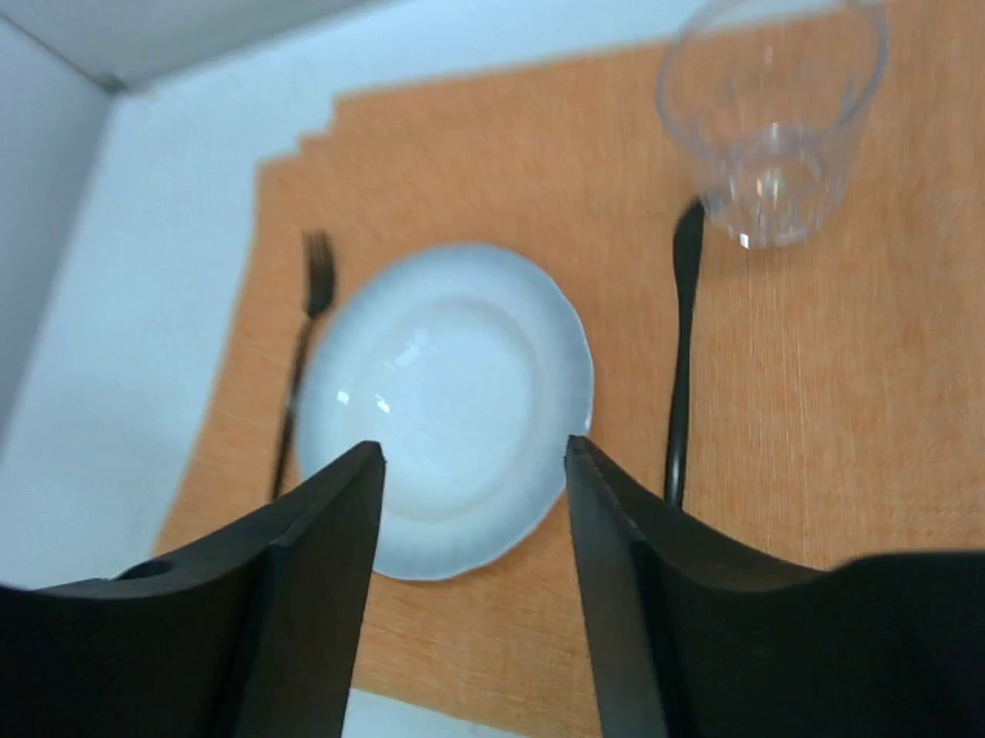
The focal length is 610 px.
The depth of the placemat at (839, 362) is 27.1 cm.
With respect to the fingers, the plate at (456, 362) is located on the left.
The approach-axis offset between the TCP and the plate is 15.0 cm.
